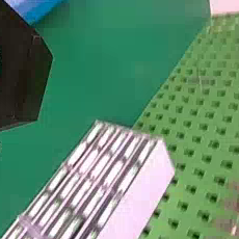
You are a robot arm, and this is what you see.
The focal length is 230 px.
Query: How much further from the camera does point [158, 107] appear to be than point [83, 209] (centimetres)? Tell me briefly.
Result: Close to 35.6 centimetres.
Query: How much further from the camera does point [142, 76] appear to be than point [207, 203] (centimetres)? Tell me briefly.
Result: Close to 24.5 centimetres.
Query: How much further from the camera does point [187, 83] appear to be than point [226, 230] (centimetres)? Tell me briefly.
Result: Close to 36.0 centimetres.
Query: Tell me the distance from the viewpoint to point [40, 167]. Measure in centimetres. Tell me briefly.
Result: Its depth is about 55.2 centimetres.
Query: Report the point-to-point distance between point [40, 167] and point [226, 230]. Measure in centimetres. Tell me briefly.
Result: That's roughly 44.4 centimetres.
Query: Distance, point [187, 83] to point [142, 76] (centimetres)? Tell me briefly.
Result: roughly 18.2 centimetres
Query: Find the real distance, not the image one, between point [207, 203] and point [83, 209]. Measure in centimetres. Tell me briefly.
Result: Approximately 29.4 centimetres.
